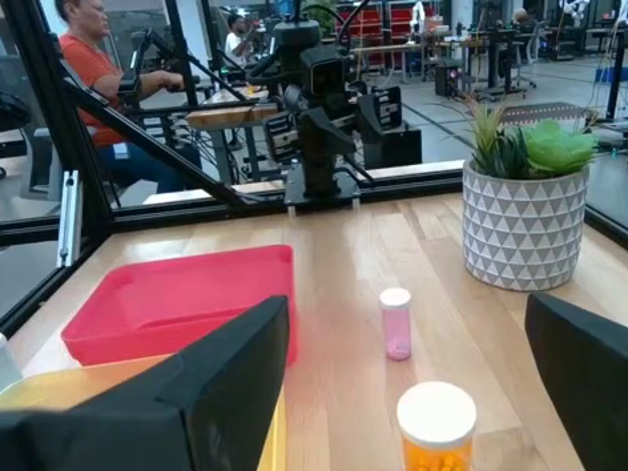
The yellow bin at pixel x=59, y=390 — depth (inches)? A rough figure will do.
12 in

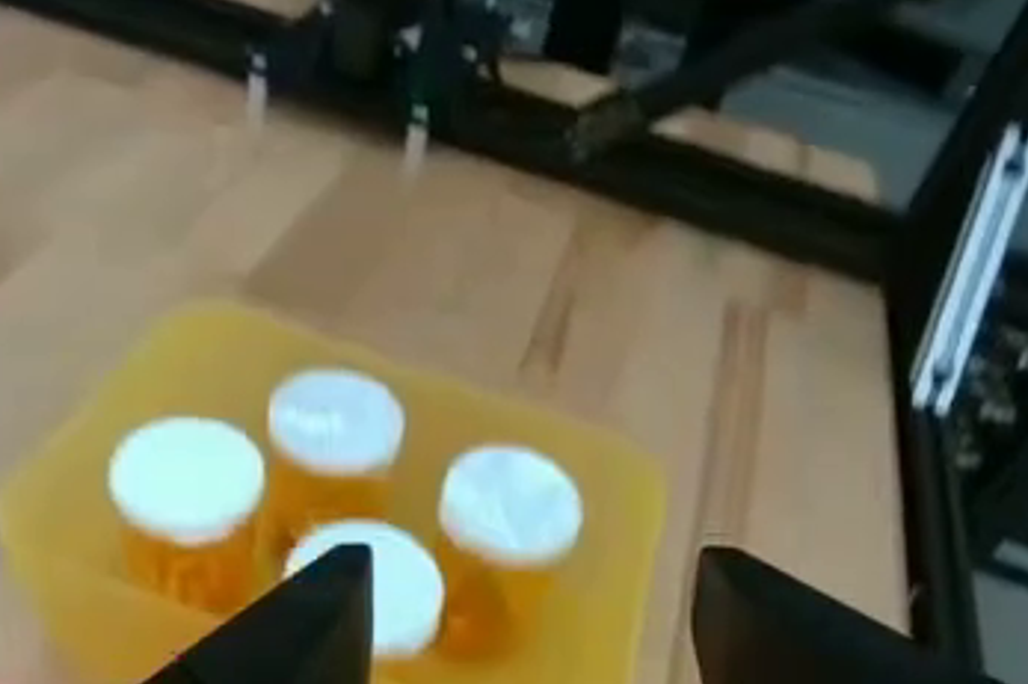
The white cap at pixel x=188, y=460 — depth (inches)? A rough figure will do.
12 in

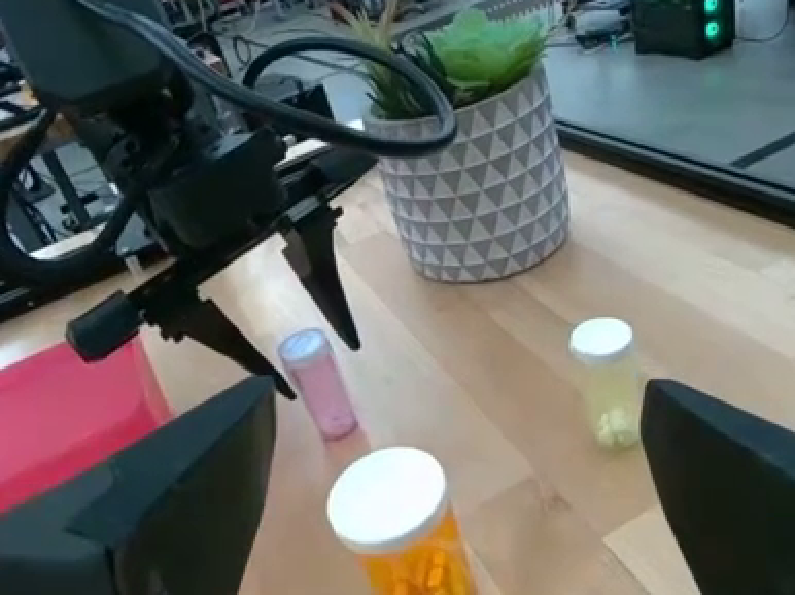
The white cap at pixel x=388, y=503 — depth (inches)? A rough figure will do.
9 in

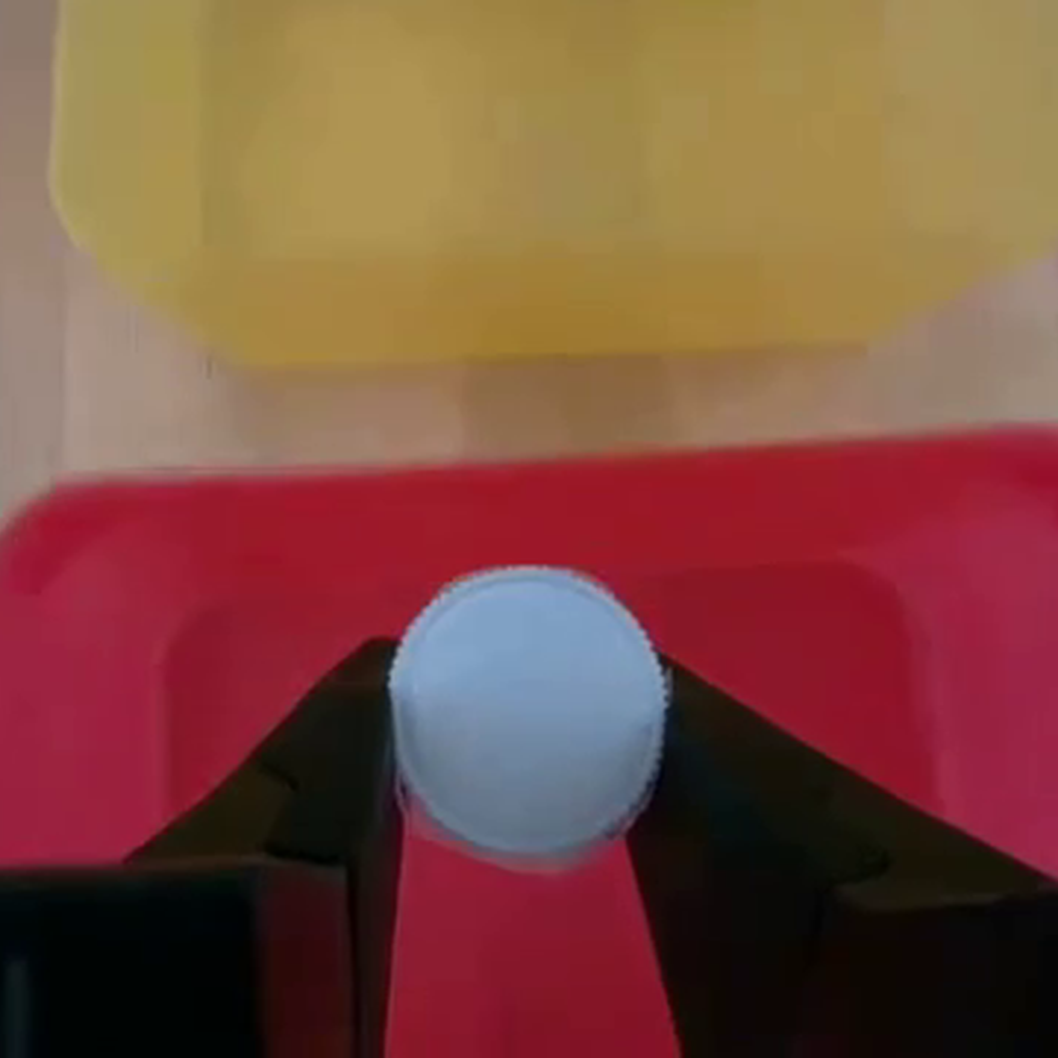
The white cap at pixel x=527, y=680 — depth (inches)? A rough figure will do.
3 in

